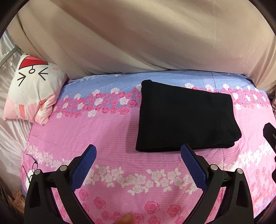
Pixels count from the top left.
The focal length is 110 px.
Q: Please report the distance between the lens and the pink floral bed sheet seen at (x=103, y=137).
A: Close to 0.309 m.
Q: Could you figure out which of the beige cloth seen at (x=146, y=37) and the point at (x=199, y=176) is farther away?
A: Farther: the beige cloth seen at (x=146, y=37)
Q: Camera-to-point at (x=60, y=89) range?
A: It's 0.448 m away.
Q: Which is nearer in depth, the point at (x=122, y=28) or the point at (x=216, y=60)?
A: The point at (x=122, y=28) is closest.
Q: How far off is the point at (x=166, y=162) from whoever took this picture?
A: About 0.248 m.
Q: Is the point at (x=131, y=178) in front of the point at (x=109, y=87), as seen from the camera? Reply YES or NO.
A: YES.
